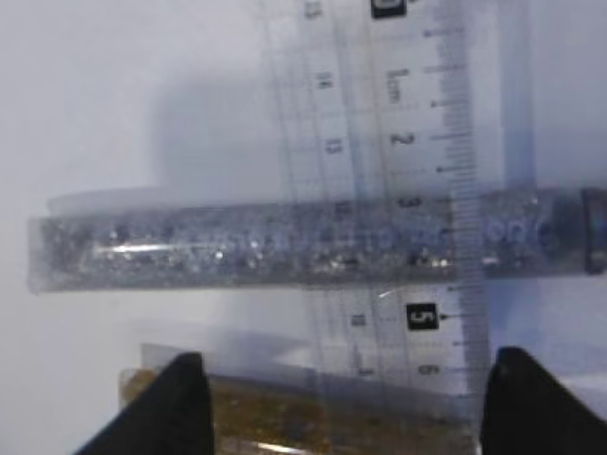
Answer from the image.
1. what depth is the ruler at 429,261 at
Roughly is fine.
Approx. 5 in.
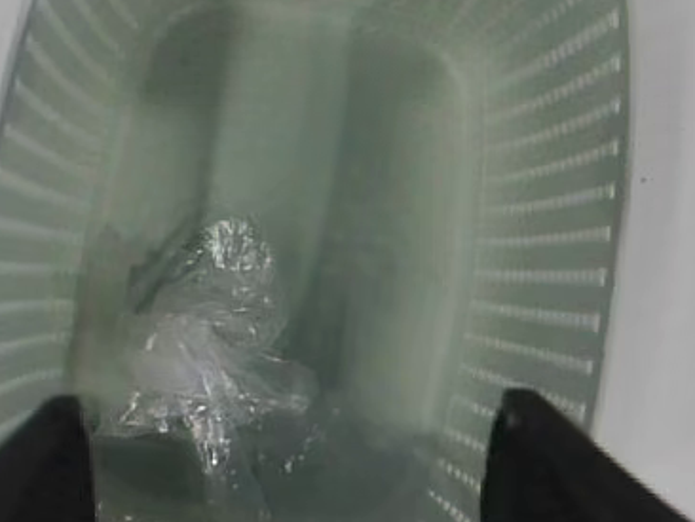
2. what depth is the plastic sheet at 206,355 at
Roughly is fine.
Approx. 11 in.
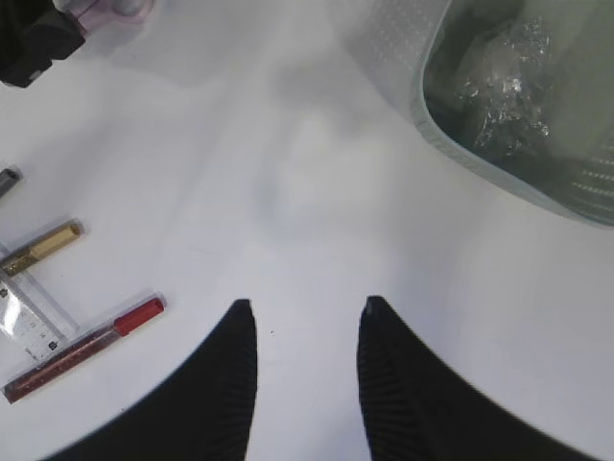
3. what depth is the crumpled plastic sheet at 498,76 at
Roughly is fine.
Approx. 11 in.
